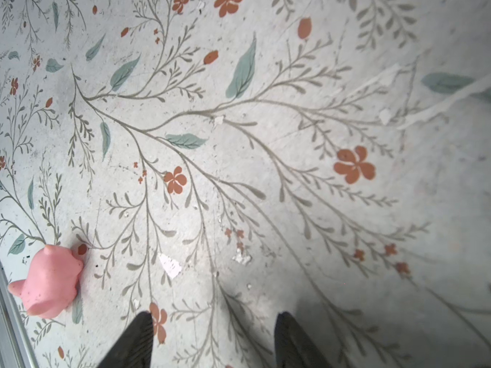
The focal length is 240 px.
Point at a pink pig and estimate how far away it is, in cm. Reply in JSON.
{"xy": [46, 292], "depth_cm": 15.3}
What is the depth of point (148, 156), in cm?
15.2
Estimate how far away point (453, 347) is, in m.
0.077
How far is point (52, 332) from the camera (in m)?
0.183
